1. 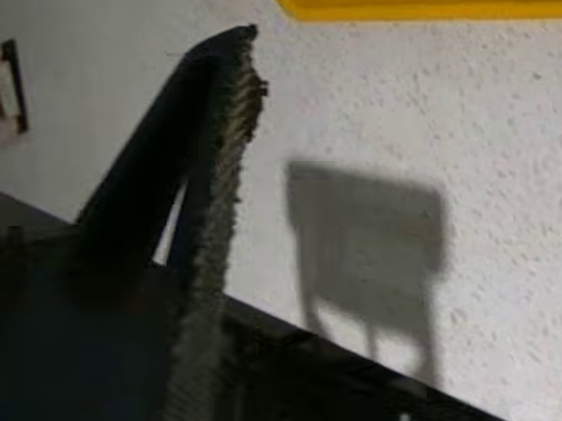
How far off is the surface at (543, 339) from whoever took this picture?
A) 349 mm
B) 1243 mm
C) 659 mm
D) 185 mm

A

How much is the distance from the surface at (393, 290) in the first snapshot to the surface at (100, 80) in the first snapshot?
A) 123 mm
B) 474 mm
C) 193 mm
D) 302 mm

D

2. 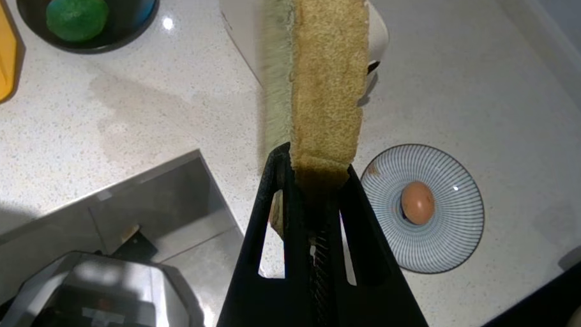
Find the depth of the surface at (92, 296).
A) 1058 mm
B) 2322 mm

A

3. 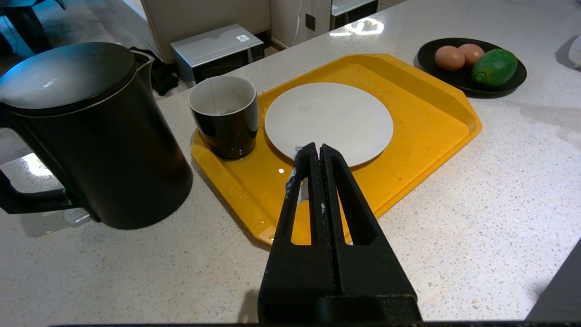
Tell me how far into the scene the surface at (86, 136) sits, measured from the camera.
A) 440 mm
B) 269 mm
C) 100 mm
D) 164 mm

B

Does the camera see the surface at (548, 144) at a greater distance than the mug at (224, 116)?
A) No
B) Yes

B

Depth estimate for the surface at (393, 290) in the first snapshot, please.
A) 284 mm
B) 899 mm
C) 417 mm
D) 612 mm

C

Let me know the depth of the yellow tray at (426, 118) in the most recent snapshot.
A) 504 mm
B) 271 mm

A

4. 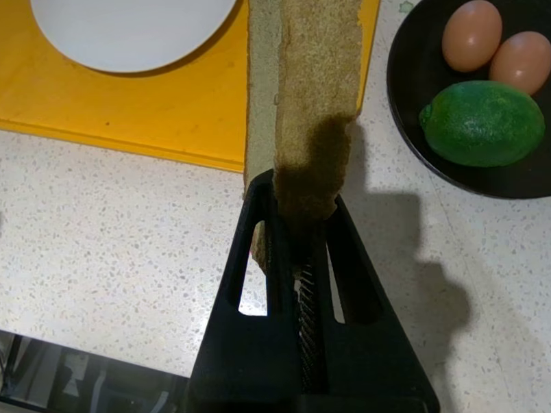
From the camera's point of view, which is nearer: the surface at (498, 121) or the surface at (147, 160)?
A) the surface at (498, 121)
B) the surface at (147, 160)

A

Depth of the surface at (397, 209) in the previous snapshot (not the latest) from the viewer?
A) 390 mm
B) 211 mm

A

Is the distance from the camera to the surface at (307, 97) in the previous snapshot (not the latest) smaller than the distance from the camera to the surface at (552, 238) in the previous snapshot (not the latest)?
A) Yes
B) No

B

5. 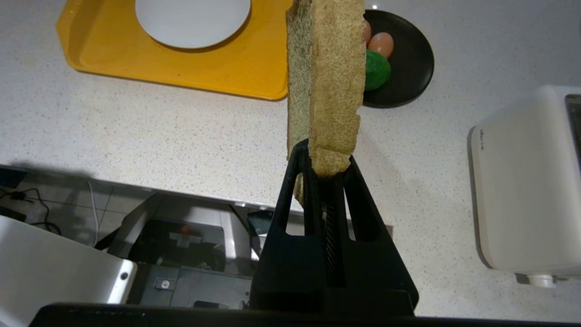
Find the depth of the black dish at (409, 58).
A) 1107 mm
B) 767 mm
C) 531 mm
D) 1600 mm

C

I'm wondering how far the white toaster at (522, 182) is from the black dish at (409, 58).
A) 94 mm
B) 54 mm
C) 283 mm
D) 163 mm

C

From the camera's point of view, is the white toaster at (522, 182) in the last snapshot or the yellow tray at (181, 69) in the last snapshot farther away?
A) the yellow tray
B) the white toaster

A

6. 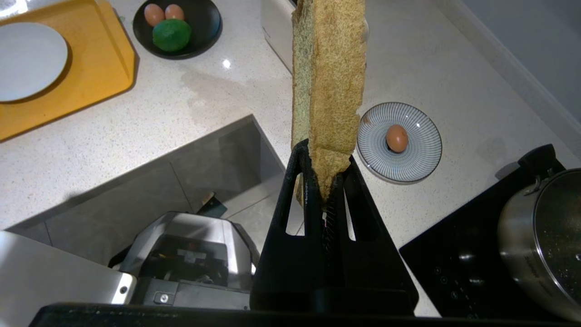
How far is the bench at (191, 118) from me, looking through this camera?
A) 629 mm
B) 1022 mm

A

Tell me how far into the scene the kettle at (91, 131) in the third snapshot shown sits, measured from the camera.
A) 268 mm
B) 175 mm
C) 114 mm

A

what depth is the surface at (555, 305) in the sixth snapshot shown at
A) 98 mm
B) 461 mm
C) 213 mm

B

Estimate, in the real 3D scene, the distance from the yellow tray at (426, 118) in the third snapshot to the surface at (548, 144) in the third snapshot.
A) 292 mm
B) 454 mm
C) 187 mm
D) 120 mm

C

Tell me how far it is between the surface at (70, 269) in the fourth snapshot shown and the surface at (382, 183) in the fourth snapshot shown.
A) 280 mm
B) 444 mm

A

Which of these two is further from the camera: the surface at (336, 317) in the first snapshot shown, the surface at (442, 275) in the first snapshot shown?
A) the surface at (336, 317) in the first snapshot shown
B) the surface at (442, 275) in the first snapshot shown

A

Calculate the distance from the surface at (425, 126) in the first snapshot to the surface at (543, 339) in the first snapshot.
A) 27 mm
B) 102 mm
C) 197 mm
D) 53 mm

B

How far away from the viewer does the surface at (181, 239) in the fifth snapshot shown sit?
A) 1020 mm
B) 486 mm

A

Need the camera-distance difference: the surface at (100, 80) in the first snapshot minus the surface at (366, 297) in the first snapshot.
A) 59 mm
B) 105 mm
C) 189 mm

C

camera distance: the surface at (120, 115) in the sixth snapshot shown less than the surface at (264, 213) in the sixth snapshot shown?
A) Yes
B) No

A

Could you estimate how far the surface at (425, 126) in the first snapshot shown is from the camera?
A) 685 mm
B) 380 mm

B

